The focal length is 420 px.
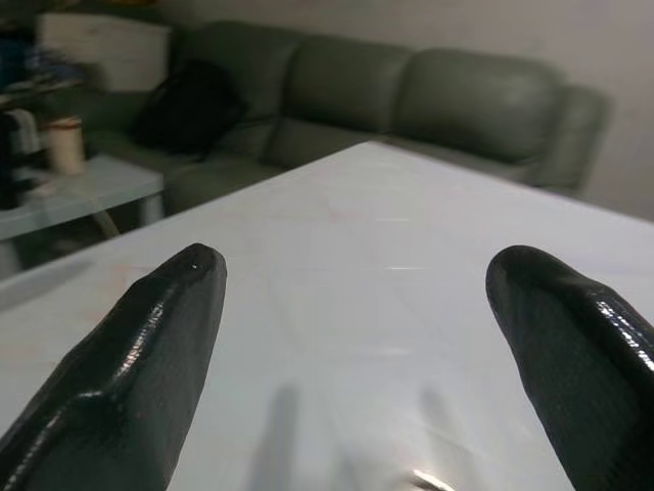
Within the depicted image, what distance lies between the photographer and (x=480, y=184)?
804 mm

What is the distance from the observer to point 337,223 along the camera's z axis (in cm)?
46.0

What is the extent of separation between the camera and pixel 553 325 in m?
0.075

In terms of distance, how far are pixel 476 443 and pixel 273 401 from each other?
0.113 meters

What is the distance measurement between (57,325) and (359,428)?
19.0 centimetres

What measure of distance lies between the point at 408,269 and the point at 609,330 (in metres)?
0.327

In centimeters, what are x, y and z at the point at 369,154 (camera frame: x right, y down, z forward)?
(8.6, -17.1, 83.5)

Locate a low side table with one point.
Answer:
(73, 193)

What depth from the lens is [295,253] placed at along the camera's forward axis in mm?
386

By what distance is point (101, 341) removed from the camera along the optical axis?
0.202 feet

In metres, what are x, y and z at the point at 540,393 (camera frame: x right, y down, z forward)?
(0.042, 0.030, 0.082)

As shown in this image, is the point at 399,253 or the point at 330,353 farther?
the point at 399,253

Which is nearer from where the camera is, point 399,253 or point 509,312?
point 509,312

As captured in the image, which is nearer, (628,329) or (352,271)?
(628,329)

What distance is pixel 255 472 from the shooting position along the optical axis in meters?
0.191

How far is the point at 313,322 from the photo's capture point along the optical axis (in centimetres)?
29.7

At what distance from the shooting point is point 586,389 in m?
0.068

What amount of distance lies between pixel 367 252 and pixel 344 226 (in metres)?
0.056
